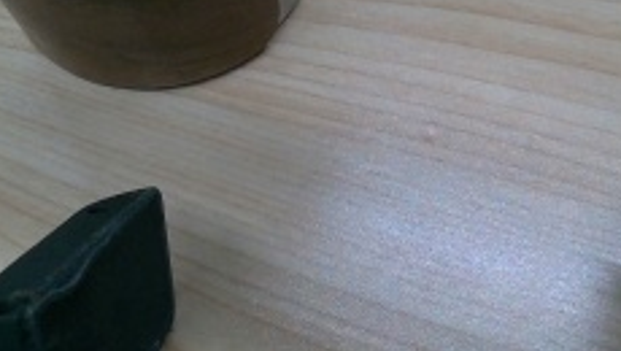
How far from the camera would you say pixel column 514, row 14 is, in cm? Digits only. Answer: 12.8
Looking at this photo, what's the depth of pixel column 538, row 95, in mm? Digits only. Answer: 117
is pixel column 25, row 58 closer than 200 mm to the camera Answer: yes
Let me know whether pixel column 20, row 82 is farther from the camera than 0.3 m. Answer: no
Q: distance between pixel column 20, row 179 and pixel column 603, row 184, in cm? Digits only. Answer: 11.1
